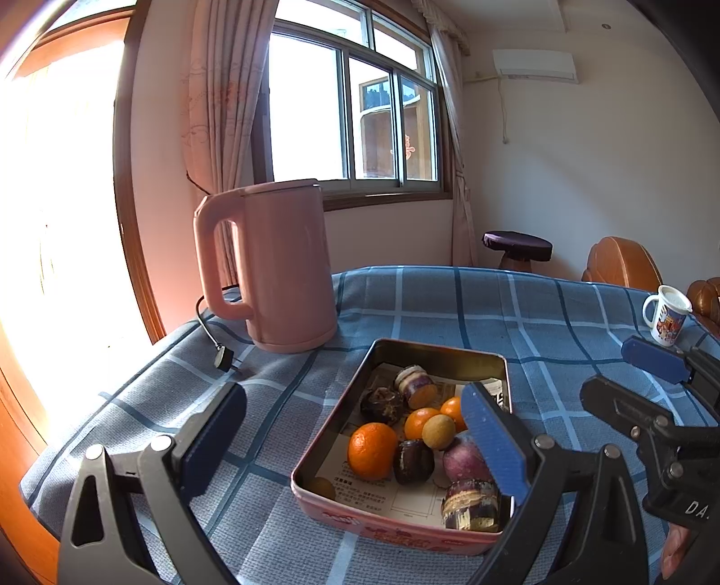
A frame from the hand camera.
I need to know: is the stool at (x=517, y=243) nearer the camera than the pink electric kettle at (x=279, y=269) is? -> No
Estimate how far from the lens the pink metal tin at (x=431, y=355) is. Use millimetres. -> 297 millimetres
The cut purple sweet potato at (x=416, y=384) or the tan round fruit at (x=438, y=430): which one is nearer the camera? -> The tan round fruit
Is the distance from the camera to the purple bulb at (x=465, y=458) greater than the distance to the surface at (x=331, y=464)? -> No
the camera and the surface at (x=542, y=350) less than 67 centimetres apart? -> Yes
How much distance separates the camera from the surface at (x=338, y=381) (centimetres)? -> 31.4 centimetres
